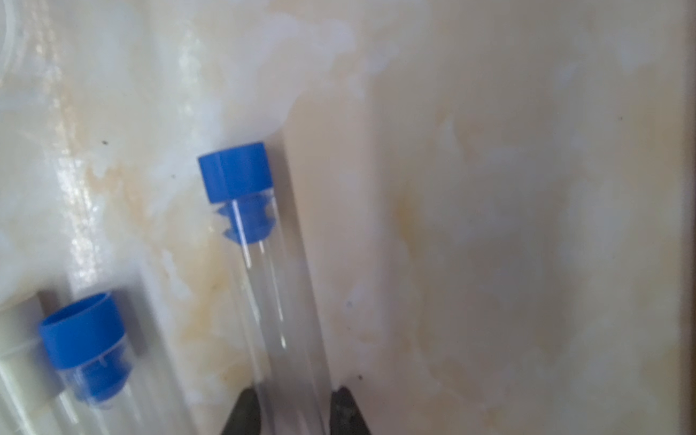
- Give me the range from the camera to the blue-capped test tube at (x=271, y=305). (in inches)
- around 3.7 in
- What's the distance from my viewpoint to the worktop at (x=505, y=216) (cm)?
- around 10.7 cm
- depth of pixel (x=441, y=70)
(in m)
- around 0.096 m
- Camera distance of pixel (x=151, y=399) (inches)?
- around 3.5 in
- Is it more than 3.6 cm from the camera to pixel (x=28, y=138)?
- yes
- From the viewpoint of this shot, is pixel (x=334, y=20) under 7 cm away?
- no
